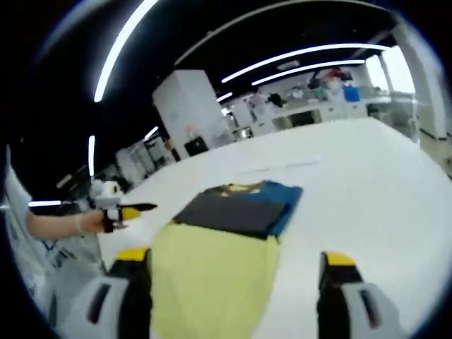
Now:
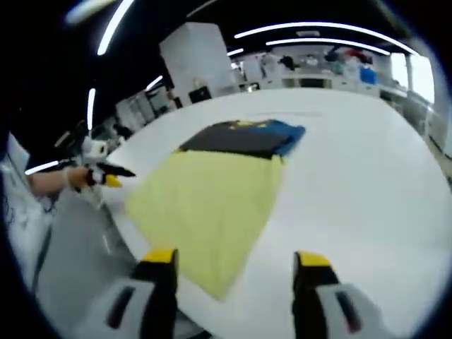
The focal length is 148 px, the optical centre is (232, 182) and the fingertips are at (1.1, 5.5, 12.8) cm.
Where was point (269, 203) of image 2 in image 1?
[266, 295]
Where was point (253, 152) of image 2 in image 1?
[248, 232]
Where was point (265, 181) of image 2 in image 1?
[261, 270]
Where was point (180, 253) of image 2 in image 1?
out of view
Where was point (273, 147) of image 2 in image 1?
[268, 225]
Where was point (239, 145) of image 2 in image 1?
[232, 222]
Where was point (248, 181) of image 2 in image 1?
[244, 270]
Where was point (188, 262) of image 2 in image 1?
out of view
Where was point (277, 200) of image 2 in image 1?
[274, 288]
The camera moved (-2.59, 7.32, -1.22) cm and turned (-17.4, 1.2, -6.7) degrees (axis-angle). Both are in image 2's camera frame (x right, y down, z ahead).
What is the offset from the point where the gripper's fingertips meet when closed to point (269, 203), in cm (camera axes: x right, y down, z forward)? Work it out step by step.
In image 1: (266, 295)
Lens distortion: too large to triangulate
Depth by eye ≈ 20.4 cm
Right of the camera = (x − centre x) × depth ÷ focal length = (269 − 232) × 20.4 ÷ 148 = 5.1 cm
Down from the camera = (y − centre y) × depth ÷ focal length = (203 − 182) × 20.4 ÷ 148 = 2.9 cm
Offset = (right, down, depth) − fingertips = (5.1, 2.9, 20.4) − (1.1, 5.5, 12.8) = (4.0, -2.6, 7.6) cm
If I closed now, would that point be between the fingertips? no
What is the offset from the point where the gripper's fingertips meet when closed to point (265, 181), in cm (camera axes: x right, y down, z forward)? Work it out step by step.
In image 1: (261, 270)
Lens distortion: too large to triangulate
Depth by eye ≈ 23.5 cm
Right of the camera = (x − centre x) × depth ÷ focal length = (265 − 232) × 23.5 ÷ 148 = 5.2 cm
Down from the camera = (y − centre y) × depth ÷ focal length = (181 − 182) × 23.5 ÷ 148 = -0.2 cm
Offset = (right, down, depth) − fingertips = (5.2, -0.2, 23.5) − (1.1, 5.5, 12.8) = (4.1, -5.7, 10.7) cm
If I closed now, would that point be between the fingertips? no
